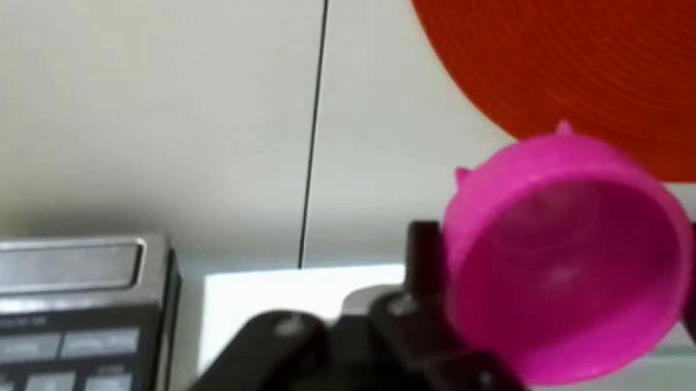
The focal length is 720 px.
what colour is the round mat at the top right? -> Orange-red
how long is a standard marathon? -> About 42.2 km
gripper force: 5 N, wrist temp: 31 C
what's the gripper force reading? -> 5 N
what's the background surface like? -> Off-white, with a thin dark seam
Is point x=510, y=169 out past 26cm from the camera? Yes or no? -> No
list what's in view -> A pink cup held by a black gripper, a round orange-red mat, a device with grey buttons, a bright white patch and a pale surface with a dark seam.
